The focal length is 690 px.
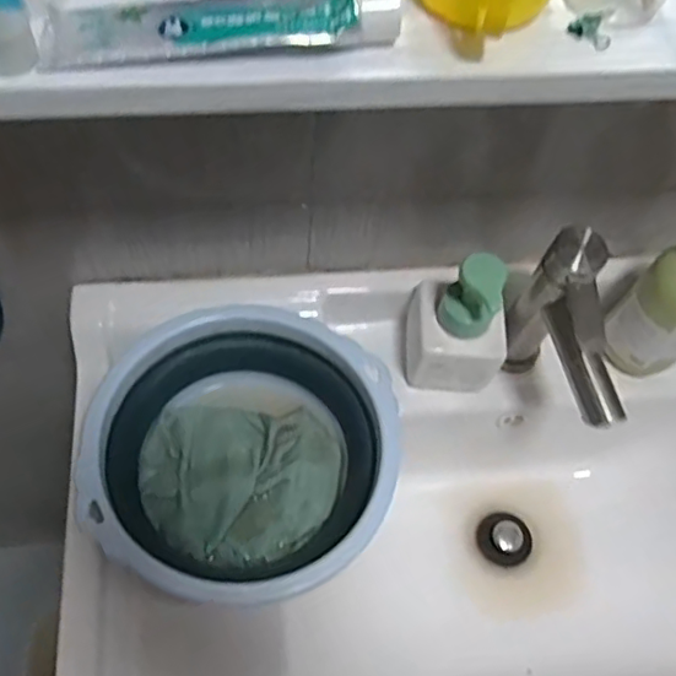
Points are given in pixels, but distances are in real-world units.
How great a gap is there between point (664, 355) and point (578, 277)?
0.516 feet

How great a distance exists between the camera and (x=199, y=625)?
0.527 m

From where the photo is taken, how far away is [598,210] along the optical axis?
0.667 metres

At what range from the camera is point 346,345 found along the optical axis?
1.853 feet

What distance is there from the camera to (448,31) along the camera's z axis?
1.160 feet

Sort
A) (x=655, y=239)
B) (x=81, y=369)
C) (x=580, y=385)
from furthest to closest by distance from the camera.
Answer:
(x=655, y=239) > (x=81, y=369) > (x=580, y=385)

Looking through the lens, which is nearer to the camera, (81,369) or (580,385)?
(580,385)

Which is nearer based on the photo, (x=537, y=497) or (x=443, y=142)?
(x=443, y=142)

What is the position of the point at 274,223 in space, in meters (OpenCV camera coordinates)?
(-0.054, -0.095, 0.585)

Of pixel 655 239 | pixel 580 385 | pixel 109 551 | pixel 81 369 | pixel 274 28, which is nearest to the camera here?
pixel 274 28

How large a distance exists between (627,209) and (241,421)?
16.18 inches

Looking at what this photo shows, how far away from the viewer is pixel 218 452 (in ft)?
1.926

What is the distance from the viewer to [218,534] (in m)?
0.549

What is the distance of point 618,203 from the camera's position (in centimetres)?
66.4

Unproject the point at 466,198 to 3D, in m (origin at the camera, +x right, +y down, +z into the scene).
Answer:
(0.119, -0.130, 0.654)

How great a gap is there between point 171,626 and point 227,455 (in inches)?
5.57

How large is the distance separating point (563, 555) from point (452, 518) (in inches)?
4.60

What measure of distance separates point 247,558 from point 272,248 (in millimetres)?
262

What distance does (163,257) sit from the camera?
601 mm

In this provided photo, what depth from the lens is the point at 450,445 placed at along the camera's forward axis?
73.6 cm

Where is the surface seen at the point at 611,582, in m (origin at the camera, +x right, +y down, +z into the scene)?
(0.272, 0.243, 0.690)

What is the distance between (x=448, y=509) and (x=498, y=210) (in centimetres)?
31.2

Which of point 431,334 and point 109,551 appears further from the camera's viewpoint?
point 431,334
